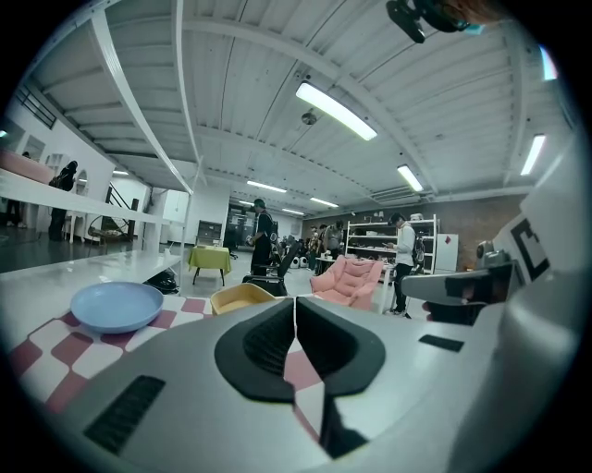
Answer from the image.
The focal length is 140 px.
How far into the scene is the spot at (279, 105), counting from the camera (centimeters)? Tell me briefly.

From the lens, the spot at (279, 105) is about 163.7 cm away.

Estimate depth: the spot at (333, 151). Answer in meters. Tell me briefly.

From the viewpoint of this photo, the spot at (333, 151) is 2.629 m away.

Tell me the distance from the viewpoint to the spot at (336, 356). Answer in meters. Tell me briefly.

The distance from the camera to the spot at (336, 356) is 0.060 m.

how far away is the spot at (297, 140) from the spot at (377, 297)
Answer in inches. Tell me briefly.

The spot at (297, 140) lies at a distance from the spot at (377, 297) of about 140.3 in.

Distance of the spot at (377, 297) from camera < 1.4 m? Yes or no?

No.

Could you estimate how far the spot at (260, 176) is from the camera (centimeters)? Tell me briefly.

The spot at (260, 176) lies at roughly 419.8 cm from the camera.

